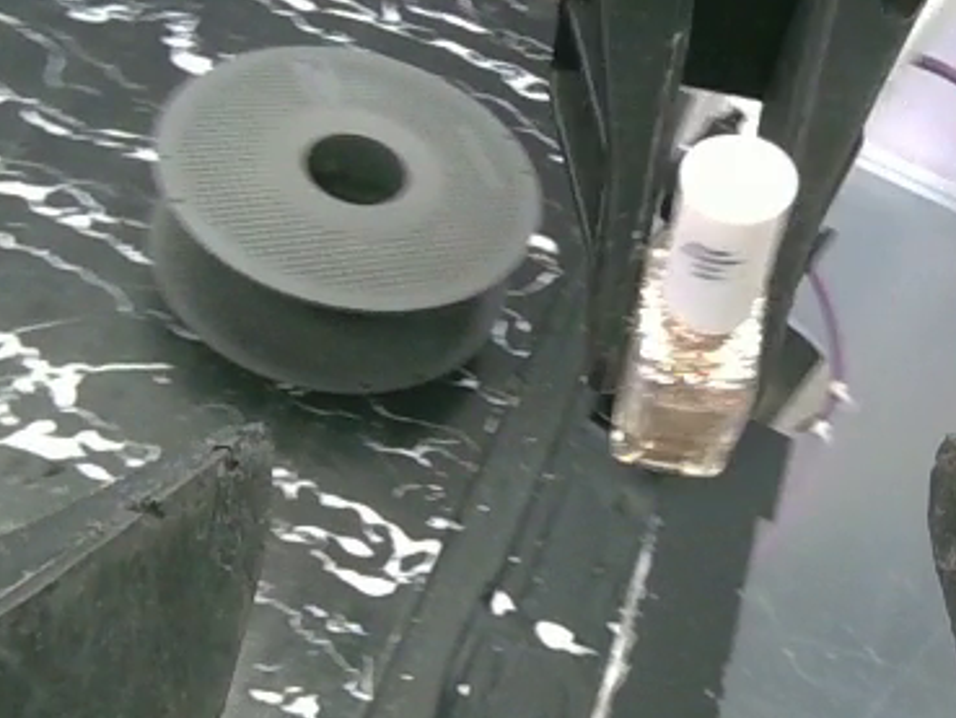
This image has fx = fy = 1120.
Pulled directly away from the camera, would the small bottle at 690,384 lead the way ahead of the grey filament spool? No.
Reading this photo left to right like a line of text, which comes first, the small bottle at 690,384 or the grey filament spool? The grey filament spool.
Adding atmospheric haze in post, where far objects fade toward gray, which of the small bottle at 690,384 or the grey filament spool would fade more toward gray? The grey filament spool.
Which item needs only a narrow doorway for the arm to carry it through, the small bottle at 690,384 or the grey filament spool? The small bottle.
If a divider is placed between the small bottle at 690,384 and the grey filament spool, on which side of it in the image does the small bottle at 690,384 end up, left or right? Right.
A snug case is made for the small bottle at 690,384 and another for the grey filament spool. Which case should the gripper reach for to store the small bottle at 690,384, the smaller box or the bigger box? The smaller box.
